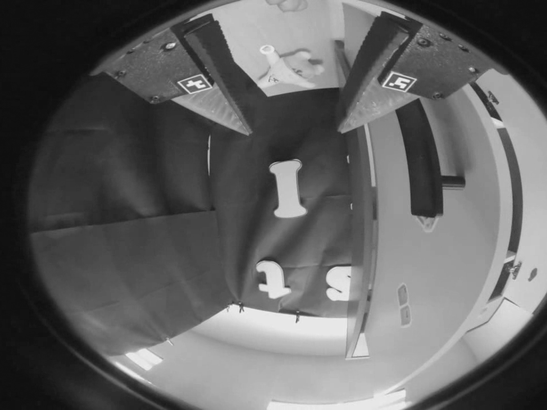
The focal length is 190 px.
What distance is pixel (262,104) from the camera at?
Pixel (262,104) sits about 0.871 metres away.
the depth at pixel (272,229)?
Depth: 0.908 metres.
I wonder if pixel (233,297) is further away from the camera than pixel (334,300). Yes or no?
Yes
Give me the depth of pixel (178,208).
0.796 metres, roughly.
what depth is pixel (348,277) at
Approximately 0.801 metres.
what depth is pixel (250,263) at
Depth: 0.977 metres.
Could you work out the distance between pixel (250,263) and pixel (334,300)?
Roughly 0.529 metres in a straight line.
